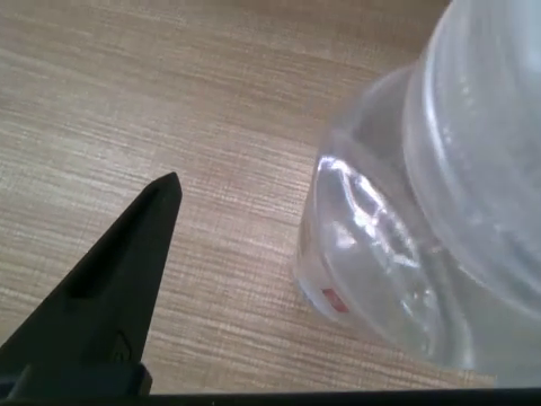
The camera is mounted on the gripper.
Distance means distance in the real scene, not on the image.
the spot at pixel column 78, row 126 ↔ the spot at pixel column 160, row 114 distance: 2.1 in
est. distance the spot at pixel column 273, row 185 to the spot at pixel column 18, row 144: 6.5 in
measured depth of the spot at pixel column 18, row 144: 9.6 in
Euclidean the spot at pixel column 187, row 368–the spot at pixel column 268, row 344: 1.8 in
the spot at pixel column 159, row 359 z-depth: 8.0 in
